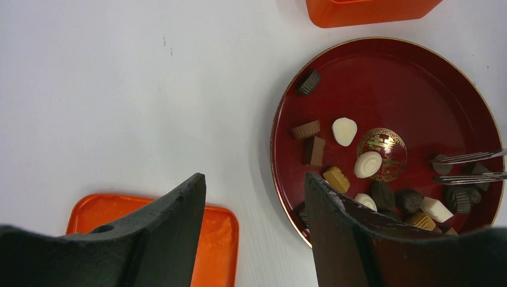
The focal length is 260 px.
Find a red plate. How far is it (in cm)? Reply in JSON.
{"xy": [391, 86], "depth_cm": 35.0}
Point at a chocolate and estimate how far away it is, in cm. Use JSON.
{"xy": [381, 191], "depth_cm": 31.2}
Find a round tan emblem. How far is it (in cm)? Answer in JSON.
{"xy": [381, 140], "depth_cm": 33.6}
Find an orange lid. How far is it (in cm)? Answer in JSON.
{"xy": [99, 208], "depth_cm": 29.2}
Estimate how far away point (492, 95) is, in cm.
36.7
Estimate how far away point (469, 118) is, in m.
0.35
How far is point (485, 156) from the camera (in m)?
0.33
